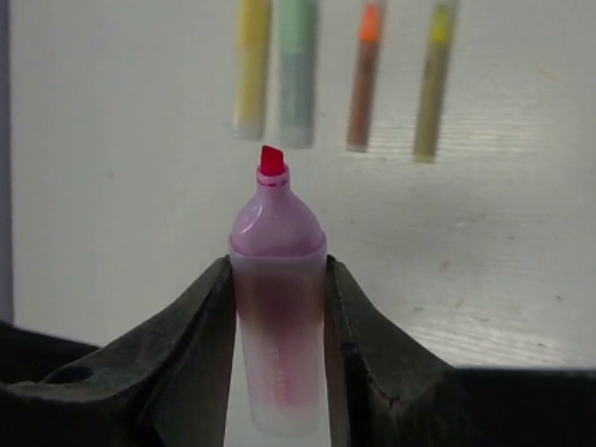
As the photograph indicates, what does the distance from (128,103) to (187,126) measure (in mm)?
94

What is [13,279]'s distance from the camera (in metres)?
0.781

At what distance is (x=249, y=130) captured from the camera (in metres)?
0.475

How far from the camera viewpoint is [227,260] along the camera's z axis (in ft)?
0.460

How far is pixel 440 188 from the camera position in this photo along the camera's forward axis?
37.9cm

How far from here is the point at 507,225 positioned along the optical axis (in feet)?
1.161

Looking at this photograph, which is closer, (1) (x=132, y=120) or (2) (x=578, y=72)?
(2) (x=578, y=72)

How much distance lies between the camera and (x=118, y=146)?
1.933 feet

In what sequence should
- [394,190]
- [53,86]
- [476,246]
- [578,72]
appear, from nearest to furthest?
[578,72] < [476,246] < [394,190] < [53,86]

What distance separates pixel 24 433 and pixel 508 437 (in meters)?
0.035

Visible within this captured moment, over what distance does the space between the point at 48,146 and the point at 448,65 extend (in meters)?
0.505

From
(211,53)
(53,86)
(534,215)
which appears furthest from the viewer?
(53,86)

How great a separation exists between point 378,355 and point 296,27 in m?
0.398

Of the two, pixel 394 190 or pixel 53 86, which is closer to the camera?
pixel 394 190

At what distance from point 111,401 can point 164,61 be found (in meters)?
0.524

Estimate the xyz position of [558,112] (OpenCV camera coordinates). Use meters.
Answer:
(0.157, -0.067, 0.331)

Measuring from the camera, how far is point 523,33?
0.340m

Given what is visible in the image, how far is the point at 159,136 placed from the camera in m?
0.549

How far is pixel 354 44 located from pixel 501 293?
206 mm

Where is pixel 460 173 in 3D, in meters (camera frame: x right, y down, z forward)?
(0.108, -0.034, 0.370)

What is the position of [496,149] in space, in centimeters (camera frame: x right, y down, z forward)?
(12.7, -4.8, 35.5)

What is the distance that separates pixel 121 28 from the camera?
576 mm
